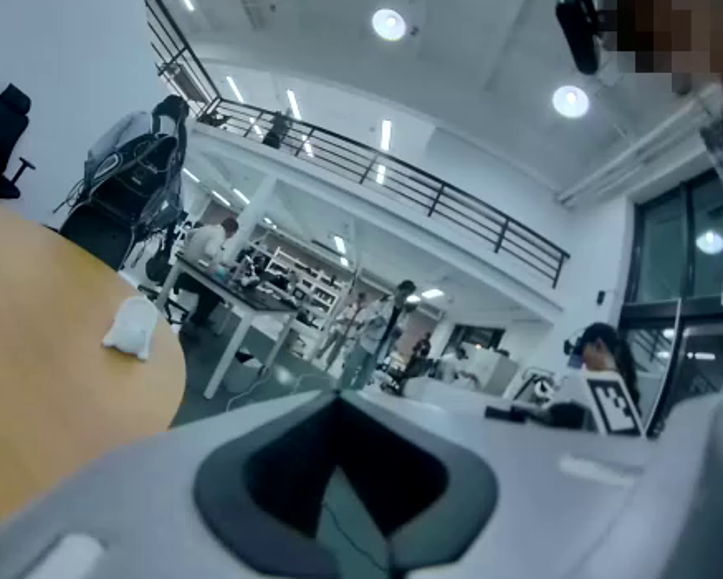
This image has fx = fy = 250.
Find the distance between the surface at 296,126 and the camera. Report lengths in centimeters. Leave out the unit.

360.5

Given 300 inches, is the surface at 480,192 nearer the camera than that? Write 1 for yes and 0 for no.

1

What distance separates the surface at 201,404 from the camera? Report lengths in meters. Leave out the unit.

1.273

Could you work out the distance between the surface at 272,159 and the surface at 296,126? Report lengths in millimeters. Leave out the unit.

932

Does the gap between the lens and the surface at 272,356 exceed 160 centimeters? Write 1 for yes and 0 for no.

1

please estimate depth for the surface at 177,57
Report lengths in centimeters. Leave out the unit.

218.2

